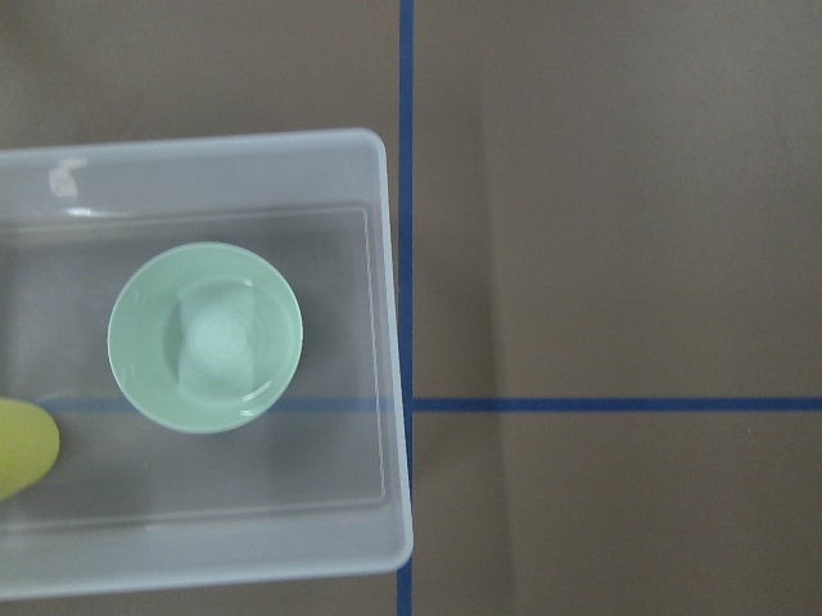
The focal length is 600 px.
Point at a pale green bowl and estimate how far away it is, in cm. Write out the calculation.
Position in the image: (206, 338)
Endpoints: (205, 243), (205, 433)
Size in the image = 433 − 243 = 190 px
Real size ≈ 11.9 cm
Depth = focal length × real size / size in the image = 600 × 11.9 / 190 = 37.6 cm
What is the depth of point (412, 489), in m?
0.405
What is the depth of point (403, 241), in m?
0.425
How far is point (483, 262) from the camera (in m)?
0.425
